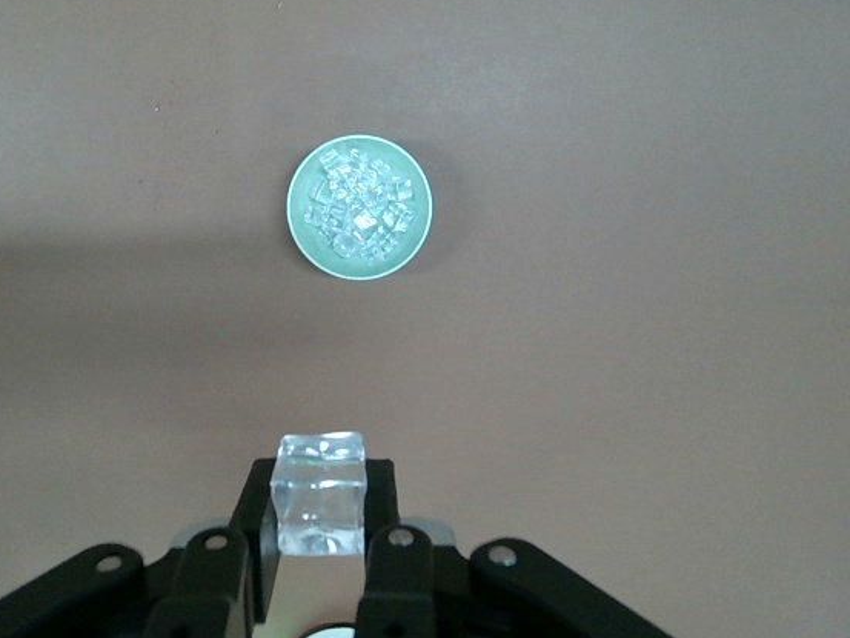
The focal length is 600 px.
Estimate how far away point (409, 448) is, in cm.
65.6
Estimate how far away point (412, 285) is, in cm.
61.6
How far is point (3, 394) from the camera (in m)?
0.651
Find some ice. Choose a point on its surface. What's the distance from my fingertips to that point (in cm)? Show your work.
Where the fingertips would meet: pixel (322, 491), depth: about 16.4 cm
Ice: pixel (318, 483), depth: about 13.8 cm
Forward = object depth - fingertip depth = 13.8 - 16.4 = -2.6 cm
Right of the fingertips: about 0.1 cm
Down from the fingertips: about -1.1 cm
Straight-line distance = sqrt(forward^2 + right^2 + down^2) = sqrt((-2.6)^2 + 0.1^2 + (-1.1)^2) = 2.8 cm
